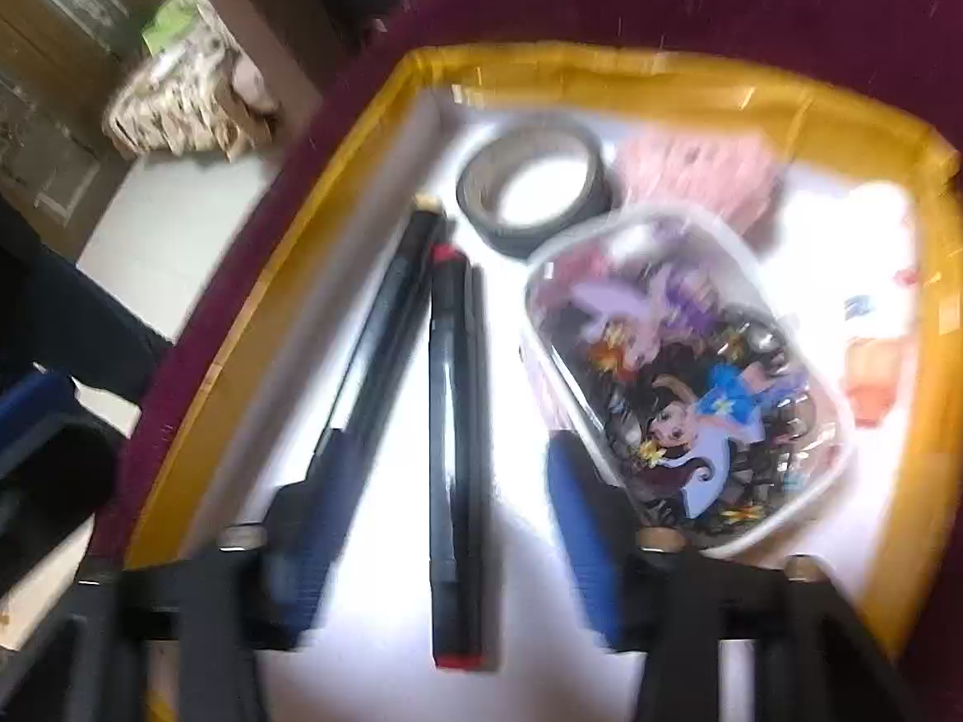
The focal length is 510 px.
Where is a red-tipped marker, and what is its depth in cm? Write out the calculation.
Location: (455, 451)
Edges: (429, 452), (490, 450)
Span in pixels = √((490 - 429)² + (452 - 450)²) = 61 px
Real span ≈ 1.9 cm
Distance = focal length · real span / span in pixels = 510 · 1.9 / 61 = 15.9 cm
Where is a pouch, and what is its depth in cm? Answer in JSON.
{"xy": [683, 385], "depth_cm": 11.1}
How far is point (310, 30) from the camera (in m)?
1.12
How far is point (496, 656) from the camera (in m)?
0.13
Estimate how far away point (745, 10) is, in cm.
19.5
